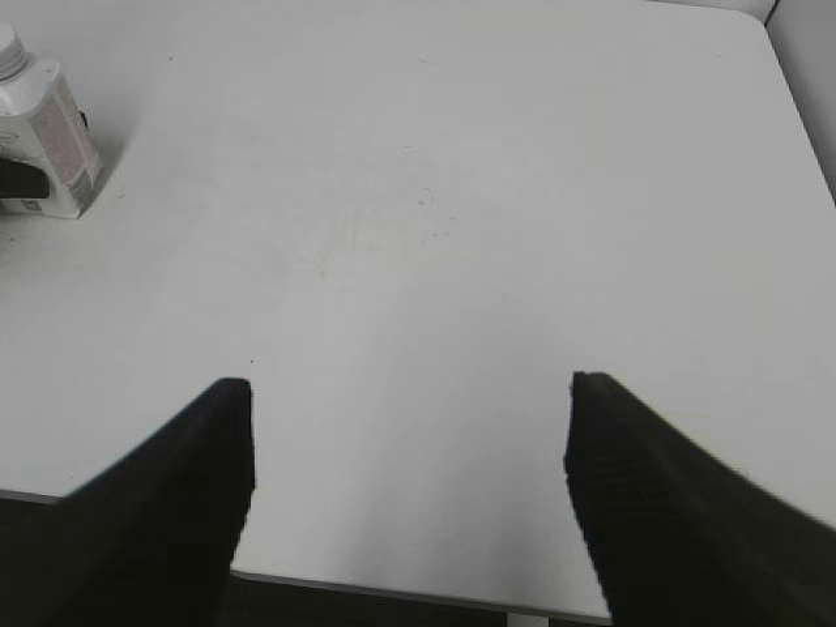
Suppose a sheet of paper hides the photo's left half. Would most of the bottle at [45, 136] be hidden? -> yes
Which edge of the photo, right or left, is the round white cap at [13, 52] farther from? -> right
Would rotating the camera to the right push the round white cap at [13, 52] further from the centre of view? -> yes
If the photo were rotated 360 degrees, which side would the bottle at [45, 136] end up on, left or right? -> left
